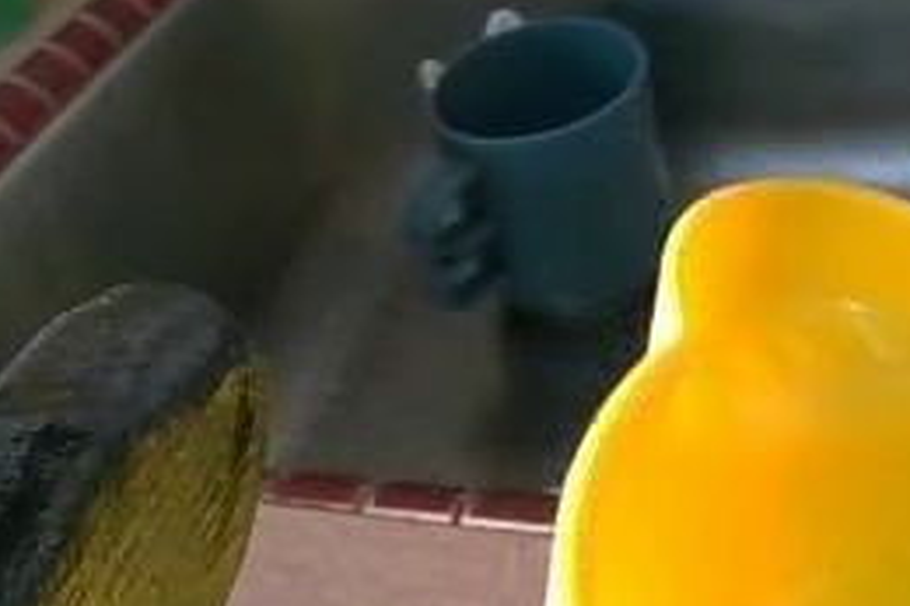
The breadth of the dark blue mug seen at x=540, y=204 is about 0.083 m.
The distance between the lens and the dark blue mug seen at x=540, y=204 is 0.497 m.
